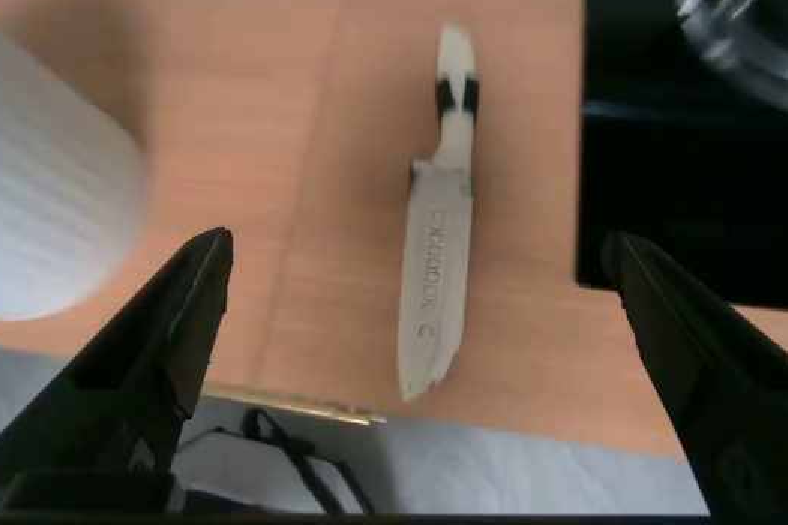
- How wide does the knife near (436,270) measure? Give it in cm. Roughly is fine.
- 4 centimetres
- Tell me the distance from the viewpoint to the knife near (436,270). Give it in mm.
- 310 millimetres
